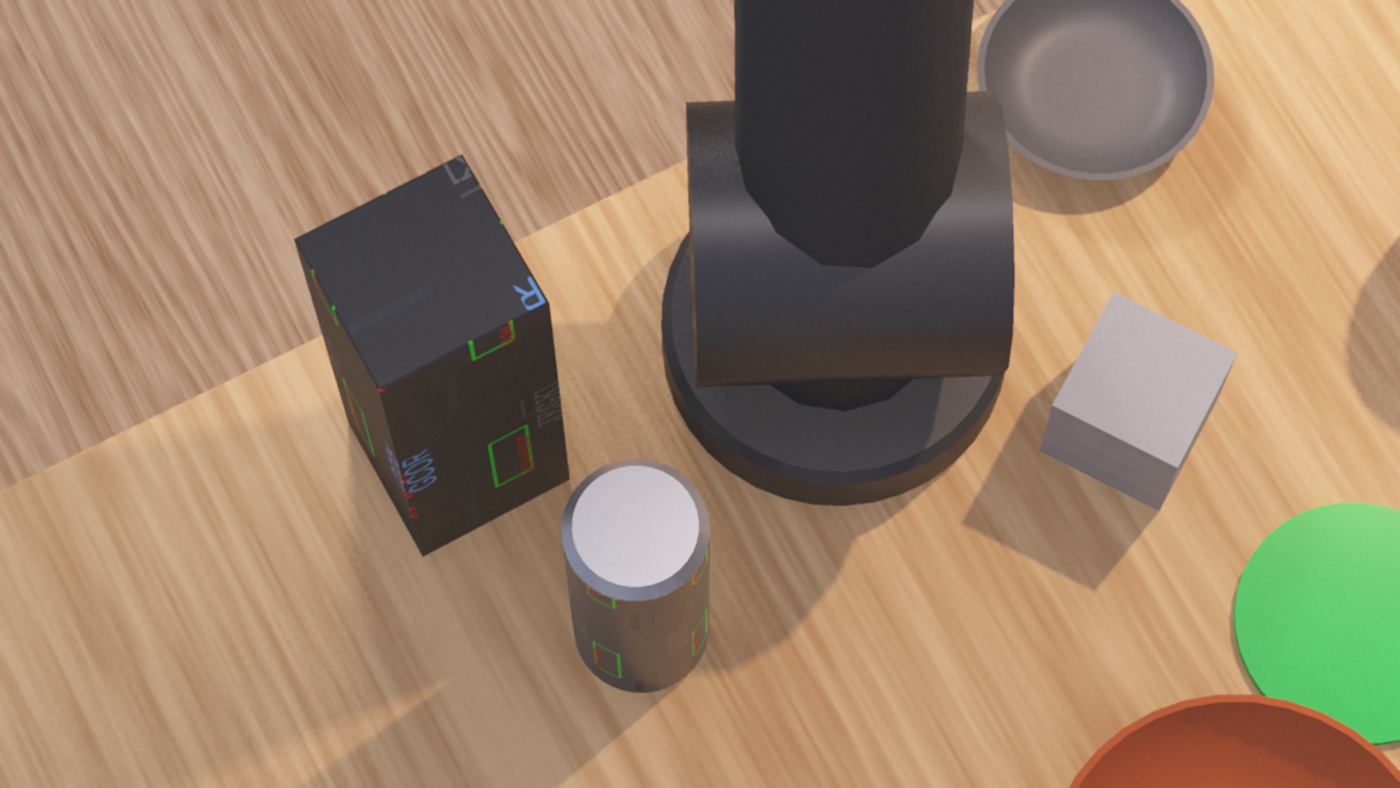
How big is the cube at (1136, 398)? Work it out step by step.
Real size ≈ 7.2 cm
Edges: (1096, 478), (1175, 322)
Size in the image = √((1175 − 1096)² + (478 − 322)²) = 175 px
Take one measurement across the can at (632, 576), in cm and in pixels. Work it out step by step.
Real size ≈ 5.2 cm
Edges: (566, 576), (709, 576)
Size in the image = 709 − 566 = 143 px
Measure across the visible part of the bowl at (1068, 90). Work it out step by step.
Real size ≈ 9.5 cm
Edges: (980, 90), (1212, 90)
Size in the image = 1212 − 980 = 232 px
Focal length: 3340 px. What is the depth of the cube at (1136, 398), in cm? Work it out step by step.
Depth = focal length × real size / size in the image = 3340 × 7.2 / 175 = 137.4 cm
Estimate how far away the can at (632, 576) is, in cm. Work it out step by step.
Depth = focal length × real size / size in the image = 3340 × 5.2 / 143 = 121.5 cm
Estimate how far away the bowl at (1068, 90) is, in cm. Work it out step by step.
Depth = focal length × real size / size in the image = 3340 × 9.5 / 232 = 136.8 cm
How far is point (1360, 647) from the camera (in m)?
1.305
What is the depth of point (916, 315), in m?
1.207
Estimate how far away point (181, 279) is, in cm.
210.3
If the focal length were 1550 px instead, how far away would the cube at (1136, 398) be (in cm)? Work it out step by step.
Depth = focal length × real size / size in the image = 1550 × 7.2 / 175 = 63.8 cm
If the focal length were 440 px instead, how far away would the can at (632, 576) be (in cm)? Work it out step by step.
Depth = focal length × real size / size in the image = 440 × 5.2 / 143 = 16.0 cm
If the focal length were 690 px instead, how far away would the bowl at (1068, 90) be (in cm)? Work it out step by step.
Depth = focal length × real size / size in the image = 690 × 9.5 / 232 = 28.3 cm
